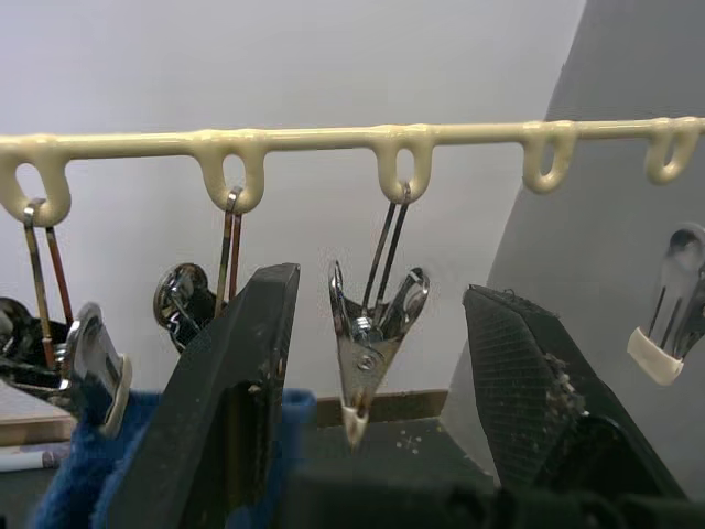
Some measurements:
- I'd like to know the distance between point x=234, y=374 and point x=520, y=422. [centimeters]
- around 4.8 centimeters
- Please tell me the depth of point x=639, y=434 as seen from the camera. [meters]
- around 0.062 meters
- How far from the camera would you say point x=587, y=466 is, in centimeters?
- around 6.3 centimeters
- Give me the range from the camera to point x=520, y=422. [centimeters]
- around 7.3 centimeters
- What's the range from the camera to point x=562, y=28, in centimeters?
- around 80.0 centimeters
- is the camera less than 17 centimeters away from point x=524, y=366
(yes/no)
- yes
